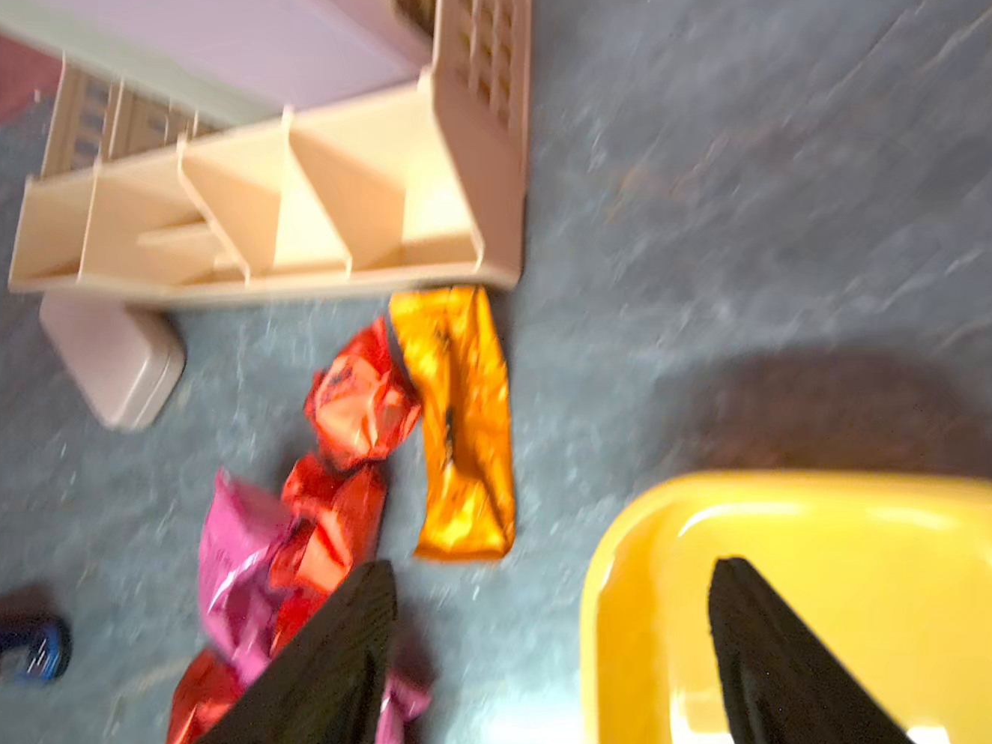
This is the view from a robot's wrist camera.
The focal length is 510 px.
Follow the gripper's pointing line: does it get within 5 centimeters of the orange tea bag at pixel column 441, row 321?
No.
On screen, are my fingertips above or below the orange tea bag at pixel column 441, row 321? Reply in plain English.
In the 2D image, the fingertips are below the orange tea bag at pixel column 441, row 321.
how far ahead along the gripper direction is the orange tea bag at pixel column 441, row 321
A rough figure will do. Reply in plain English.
17 centimeters or so.
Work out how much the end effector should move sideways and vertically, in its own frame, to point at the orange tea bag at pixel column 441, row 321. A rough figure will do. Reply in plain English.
The gripper should go 6 centimeters left and 4 centimeters down.
